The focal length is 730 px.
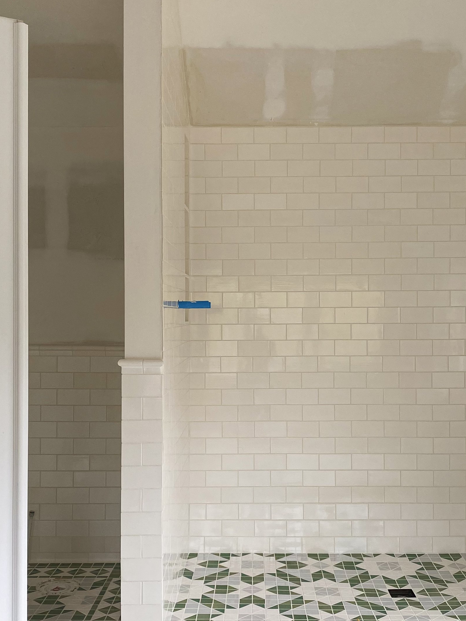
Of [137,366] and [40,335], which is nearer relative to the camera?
[137,366]

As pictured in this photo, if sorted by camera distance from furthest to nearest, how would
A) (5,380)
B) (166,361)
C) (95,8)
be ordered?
1. (95,8)
2. (166,361)
3. (5,380)

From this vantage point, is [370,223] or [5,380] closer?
[5,380]

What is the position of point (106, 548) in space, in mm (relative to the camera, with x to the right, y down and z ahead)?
(-705, 1325, 3991)

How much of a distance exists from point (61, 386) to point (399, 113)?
2.38 meters

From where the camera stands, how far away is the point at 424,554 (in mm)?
3993

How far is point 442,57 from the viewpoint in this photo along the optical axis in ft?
12.4

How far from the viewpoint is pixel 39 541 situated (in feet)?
13.2

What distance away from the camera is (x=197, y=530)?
402cm

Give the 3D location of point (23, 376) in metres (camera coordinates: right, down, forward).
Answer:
(-0.74, 0.24, 2.58)

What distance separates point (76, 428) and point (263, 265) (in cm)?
138

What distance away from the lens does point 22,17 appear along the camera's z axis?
363 cm

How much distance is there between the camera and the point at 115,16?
3594 millimetres

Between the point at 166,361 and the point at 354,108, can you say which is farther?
the point at 354,108

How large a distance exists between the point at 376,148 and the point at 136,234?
69.9 inches

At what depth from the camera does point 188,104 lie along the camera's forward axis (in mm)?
3995

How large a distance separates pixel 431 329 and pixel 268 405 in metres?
1.01

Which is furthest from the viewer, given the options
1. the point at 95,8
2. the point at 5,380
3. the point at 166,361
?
the point at 95,8

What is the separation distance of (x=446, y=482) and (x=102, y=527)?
76.5 inches

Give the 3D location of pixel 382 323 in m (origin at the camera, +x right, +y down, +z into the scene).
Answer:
(0.84, 0.07, 4.11)

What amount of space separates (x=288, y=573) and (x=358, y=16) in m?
2.76

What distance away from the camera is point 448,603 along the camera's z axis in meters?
3.23

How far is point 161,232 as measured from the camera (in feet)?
9.72
